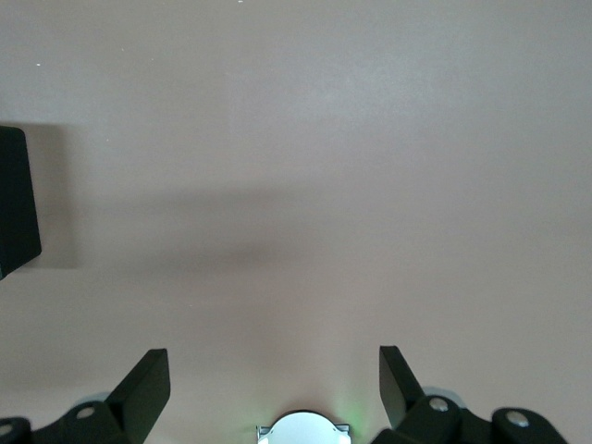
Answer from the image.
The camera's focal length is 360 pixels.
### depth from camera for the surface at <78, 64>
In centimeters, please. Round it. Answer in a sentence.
In this image, the depth of the surface at <78, 64> is roughly 57 centimetres.

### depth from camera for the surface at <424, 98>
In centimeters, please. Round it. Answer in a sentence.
In this image, the depth of the surface at <424, 98> is roughly 57 centimetres.

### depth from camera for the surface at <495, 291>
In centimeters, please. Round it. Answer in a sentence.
In this image, the depth of the surface at <495, 291> is roughly 65 centimetres.

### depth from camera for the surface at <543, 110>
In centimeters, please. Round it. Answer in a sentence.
In this image, the depth of the surface at <543, 110> is roughly 57 centimetres.

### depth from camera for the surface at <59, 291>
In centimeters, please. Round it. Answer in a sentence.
In this image, the depth of the surface at <59, 291> is roughly 66 centimetres.

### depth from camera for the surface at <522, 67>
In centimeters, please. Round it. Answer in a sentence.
In this image, the depth of the surface at <522, 67> is roughly 56 centimetres.

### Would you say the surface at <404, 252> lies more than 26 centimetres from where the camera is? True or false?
true

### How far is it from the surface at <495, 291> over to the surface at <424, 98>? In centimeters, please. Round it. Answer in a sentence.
The surface at <495, 291> and the surface at <424, 98> sit about 37 centimetres from each other.

